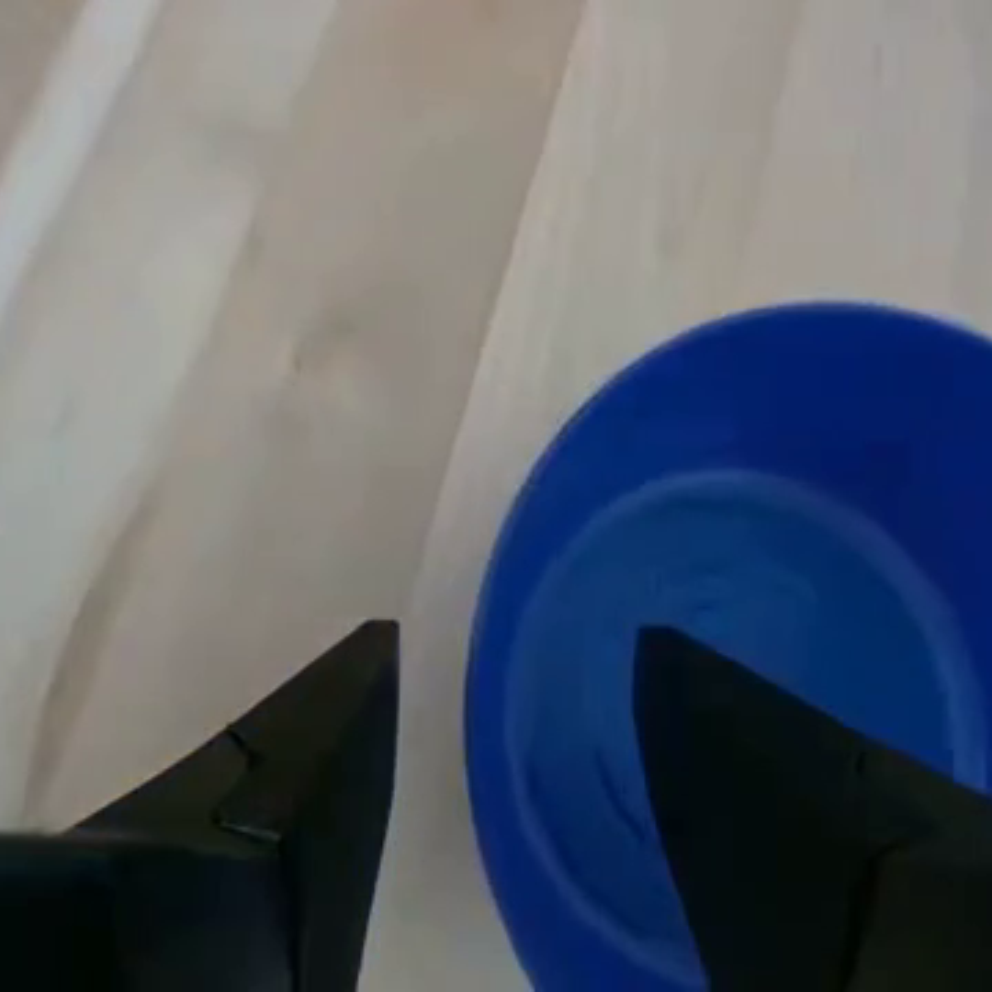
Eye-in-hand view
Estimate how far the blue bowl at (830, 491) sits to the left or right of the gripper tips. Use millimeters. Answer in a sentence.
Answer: The lateral shift required before the jaws line up with the blue bowl at (830, 491) is 62 mm right.
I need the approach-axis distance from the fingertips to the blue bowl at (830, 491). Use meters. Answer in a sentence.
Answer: Measured along the approach axis, the fingertips are short of the blue bowl at (830, 491) by 0.055 m.
